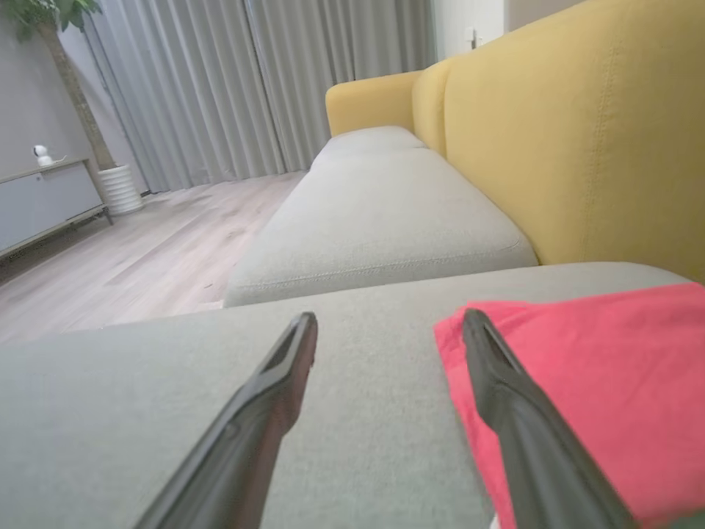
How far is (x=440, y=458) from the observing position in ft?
0.685

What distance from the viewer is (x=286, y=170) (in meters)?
3.715

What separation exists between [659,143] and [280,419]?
56.6 centimetres

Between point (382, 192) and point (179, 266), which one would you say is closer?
point (382, 192)

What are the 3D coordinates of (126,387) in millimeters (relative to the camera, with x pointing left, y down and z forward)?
(202, 111, 332)

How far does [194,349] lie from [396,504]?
261mm

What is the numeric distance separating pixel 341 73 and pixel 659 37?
329.4cm

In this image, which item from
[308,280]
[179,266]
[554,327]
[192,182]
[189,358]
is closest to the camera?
[554,327]

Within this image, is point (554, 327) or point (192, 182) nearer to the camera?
point (554, 327)

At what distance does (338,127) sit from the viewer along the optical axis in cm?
273.3

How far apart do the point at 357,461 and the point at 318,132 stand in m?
3.601

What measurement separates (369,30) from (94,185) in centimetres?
246.7

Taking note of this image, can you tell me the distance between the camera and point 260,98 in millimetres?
3481

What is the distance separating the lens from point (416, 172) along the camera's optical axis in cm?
103.9

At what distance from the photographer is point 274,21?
3.225 metres

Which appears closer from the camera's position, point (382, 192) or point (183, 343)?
point (183, 343)

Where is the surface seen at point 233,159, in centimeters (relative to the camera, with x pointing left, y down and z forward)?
(114.4, -101.4, 371.3)

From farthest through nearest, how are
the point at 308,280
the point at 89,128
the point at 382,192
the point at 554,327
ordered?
the point at 89,128 > the point at 382,192 > the point at 308,280 > the point at 554,327

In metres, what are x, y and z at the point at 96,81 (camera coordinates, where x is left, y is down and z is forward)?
(2.203, -1.579, 3.380)

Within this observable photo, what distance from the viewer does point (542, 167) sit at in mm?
580

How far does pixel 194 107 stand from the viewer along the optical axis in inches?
140.05

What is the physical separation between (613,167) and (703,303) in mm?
298

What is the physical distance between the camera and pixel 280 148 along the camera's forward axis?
3.628 m
